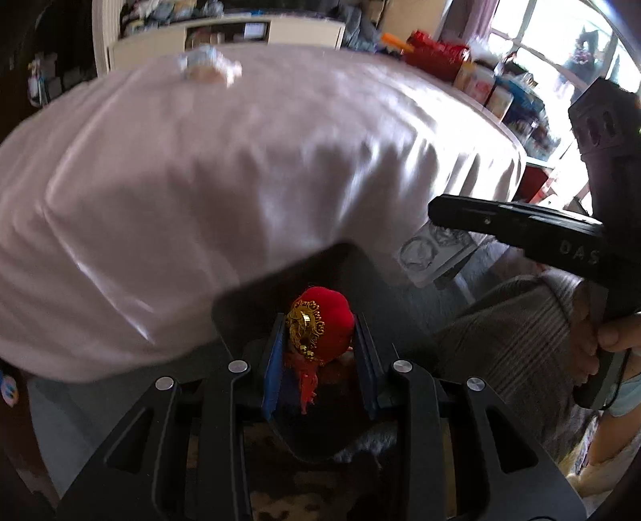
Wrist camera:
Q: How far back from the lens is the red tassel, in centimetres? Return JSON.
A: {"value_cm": 10.1}
